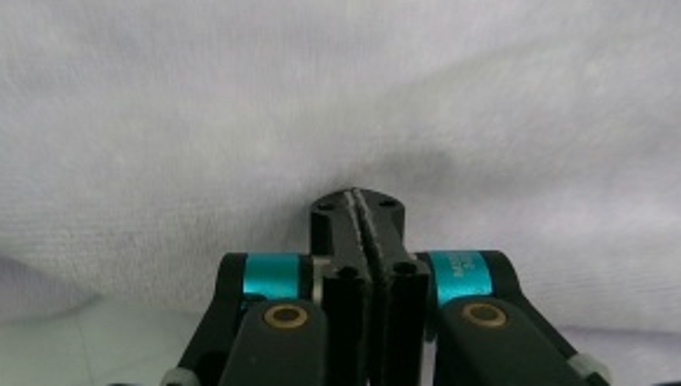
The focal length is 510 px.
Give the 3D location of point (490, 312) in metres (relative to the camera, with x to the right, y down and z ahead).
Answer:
(0.021, 0.017, 0.074)

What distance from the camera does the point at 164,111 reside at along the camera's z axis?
0.122m

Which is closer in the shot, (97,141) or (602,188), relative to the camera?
(97,141)

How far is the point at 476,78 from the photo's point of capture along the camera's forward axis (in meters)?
0.144

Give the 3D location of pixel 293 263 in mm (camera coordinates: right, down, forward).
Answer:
(-8, 12, 87)

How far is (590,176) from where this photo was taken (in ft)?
0.465

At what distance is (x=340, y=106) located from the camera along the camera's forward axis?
132 mm

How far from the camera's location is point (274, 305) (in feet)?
0.239

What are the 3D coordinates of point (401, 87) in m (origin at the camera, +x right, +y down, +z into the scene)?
(0.016, -0.028, 0.138)

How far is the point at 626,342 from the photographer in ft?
0.393

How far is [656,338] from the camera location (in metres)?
0.122

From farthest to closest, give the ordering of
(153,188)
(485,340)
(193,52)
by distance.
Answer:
(193,52), (153,188), (485,340)

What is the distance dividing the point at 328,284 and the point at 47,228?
0.201ft

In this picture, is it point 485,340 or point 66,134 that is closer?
point 485,340

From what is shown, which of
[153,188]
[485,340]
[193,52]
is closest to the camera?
[485,340]

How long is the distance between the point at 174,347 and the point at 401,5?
0.366ft

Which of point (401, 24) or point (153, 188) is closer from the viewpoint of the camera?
point (153, 188)

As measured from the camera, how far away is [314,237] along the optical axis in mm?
109

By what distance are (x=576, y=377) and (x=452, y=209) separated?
0.250 ft

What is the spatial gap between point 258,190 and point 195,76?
0.122 ft

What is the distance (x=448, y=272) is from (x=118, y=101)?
86 mm

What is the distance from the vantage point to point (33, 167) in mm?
102

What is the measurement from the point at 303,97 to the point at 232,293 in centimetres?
6.6
